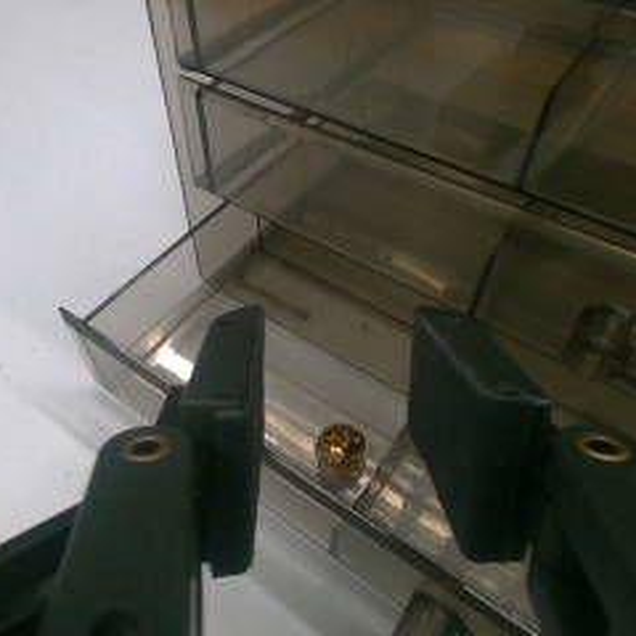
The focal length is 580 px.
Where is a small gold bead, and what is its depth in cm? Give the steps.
Location: (340, 449)
Edges: (316, 458), (364, 458)
Span in pixels = 364 − 316 = 48 px
True span ≈ 1.1 cm
Depth = focal length × true span ÷ span in pixels = 580 × 1.1 ÷ 48 = 13.3 cm
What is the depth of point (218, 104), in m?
0.127
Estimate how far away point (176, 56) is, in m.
0.125
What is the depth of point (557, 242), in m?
0.096
